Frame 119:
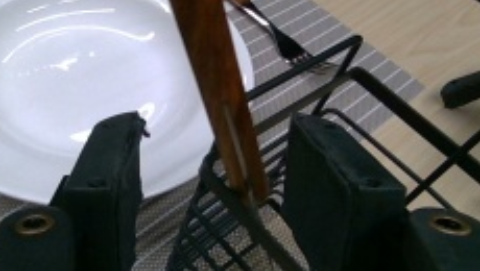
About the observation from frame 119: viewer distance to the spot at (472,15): 47cm.
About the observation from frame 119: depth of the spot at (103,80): 29cm.
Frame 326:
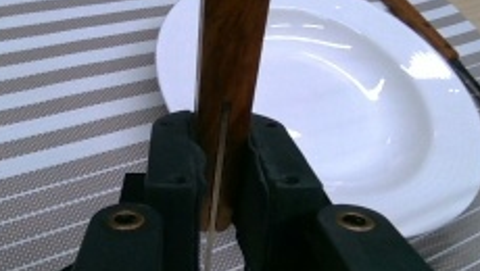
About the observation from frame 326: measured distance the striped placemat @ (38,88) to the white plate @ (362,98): 22cm.
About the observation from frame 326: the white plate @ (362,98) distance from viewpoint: 33cm.
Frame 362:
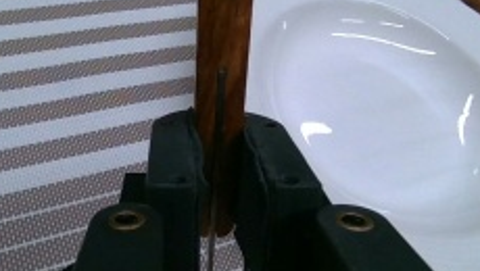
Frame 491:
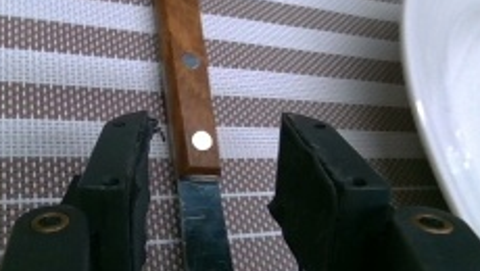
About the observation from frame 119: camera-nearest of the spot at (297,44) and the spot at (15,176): The spot at (15,176).
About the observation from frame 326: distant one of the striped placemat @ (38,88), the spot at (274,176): The striped placemat @ (38,88).
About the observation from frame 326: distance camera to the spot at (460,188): 27cm.
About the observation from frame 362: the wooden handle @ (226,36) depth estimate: 9cm.
